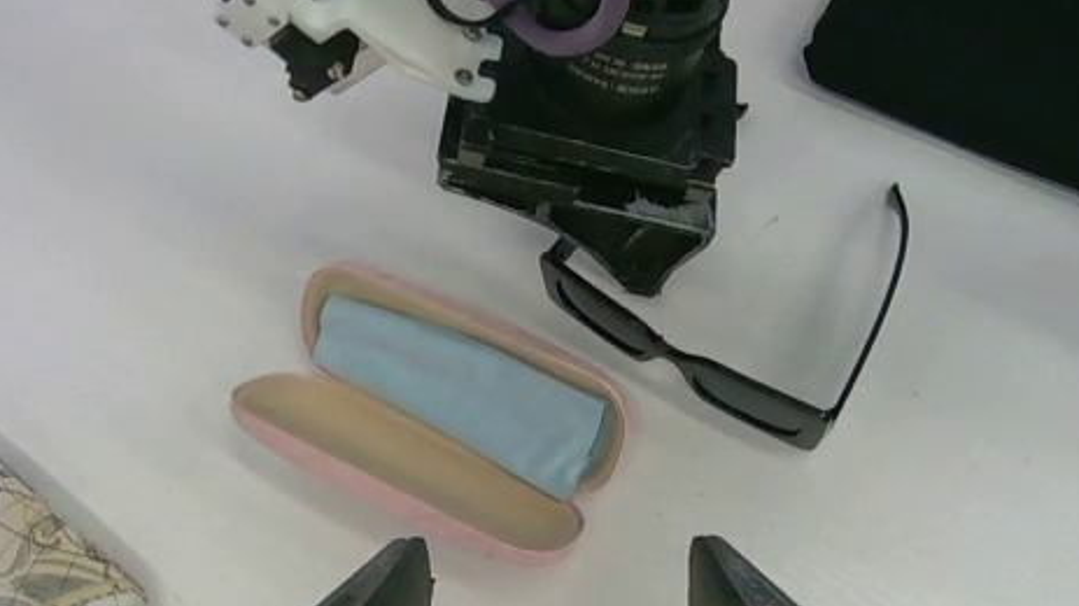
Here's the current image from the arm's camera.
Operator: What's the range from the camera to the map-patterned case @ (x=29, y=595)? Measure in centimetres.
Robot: 36.5 cm
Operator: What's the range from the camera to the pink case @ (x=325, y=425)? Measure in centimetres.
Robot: 40.5 cm
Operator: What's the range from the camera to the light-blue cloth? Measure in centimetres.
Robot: 39.2 cm
